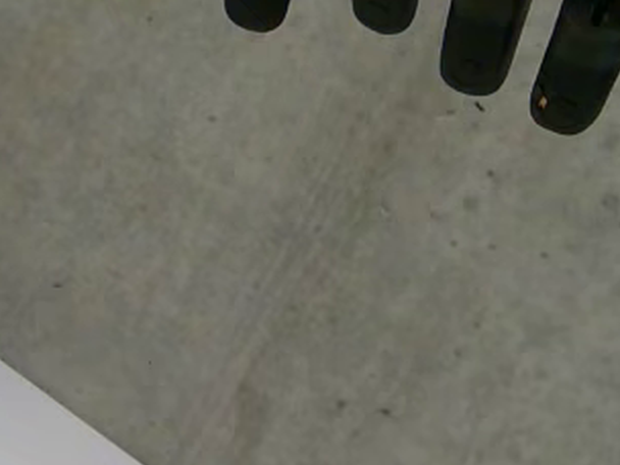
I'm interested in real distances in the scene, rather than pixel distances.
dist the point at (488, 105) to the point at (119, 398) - 43 cm.
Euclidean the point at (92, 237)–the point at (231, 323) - 17 cm.
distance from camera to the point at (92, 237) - 78 cm.
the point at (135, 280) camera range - 77 cm.
